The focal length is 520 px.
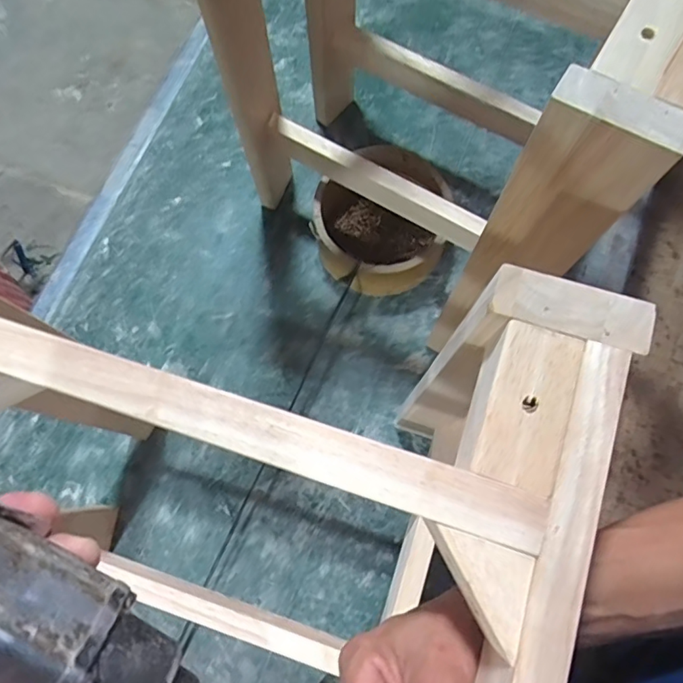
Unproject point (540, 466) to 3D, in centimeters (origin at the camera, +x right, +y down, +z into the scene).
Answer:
(9.6, 6.0, 25.0)

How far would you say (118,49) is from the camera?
5.463 feet

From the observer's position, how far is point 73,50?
1.698 meters

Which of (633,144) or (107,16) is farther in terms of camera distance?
(107,16)

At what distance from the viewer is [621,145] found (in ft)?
1.011

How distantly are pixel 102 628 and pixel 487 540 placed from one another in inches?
6.53

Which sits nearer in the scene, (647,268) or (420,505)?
(420,505)

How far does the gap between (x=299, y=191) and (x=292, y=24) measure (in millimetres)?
340

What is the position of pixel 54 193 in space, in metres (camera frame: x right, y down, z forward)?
(-0.899, -0.463, 1.624)

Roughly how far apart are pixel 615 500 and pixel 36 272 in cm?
168.0

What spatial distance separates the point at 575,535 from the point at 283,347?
0.645 meters

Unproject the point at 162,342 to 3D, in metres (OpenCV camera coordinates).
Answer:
(-0.293, 0.002, 0.849)

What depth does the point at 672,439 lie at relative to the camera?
1349 mm

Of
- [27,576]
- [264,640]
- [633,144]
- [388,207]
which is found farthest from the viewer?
[388,207]

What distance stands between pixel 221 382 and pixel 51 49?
1545mm

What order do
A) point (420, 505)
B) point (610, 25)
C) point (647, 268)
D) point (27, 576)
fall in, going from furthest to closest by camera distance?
point (647, 268), point (610, 25), point (420, 505), point (27, 576)

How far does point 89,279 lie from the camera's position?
0.874 meters

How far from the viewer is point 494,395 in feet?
0.851

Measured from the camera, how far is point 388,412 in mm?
807

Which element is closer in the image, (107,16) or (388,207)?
(388,207)

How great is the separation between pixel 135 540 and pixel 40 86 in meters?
1.513

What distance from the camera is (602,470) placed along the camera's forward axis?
0.251m

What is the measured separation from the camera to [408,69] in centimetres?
75.6
